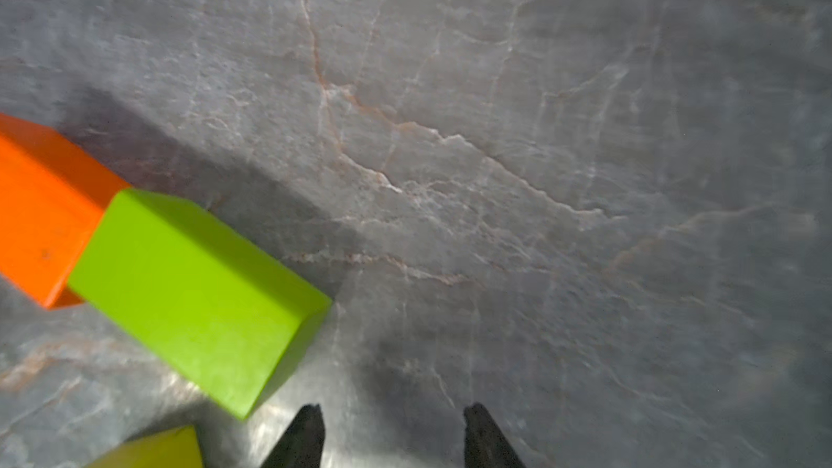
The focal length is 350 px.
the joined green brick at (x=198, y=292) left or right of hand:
Left.
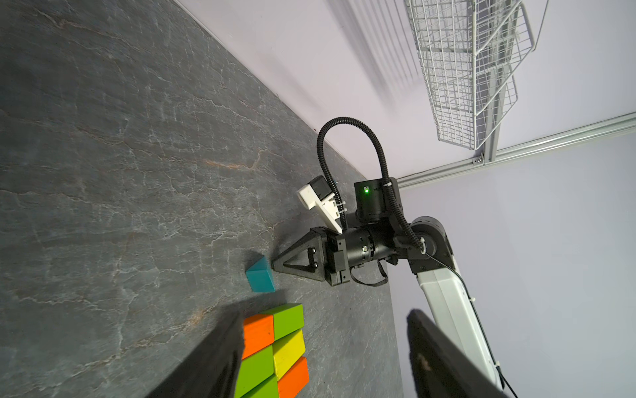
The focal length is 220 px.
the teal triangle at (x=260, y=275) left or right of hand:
Left.
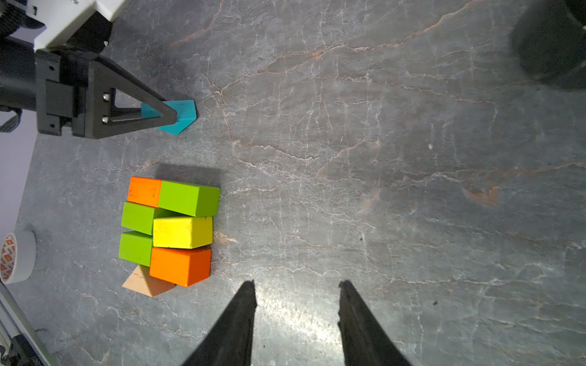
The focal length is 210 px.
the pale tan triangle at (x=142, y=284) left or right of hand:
Left.
